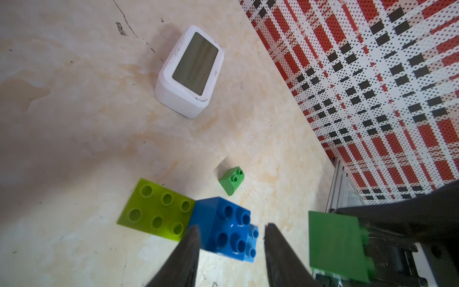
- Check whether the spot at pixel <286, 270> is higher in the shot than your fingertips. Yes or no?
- No
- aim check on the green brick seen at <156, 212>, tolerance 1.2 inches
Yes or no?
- No
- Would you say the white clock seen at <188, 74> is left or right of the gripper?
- Left
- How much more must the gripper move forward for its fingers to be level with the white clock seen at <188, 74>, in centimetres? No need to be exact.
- 19 centimetres
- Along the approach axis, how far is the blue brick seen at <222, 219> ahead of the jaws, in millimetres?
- 13 millimetres
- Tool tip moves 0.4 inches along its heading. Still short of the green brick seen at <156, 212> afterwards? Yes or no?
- Yes
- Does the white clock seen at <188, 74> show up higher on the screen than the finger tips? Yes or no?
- Yes
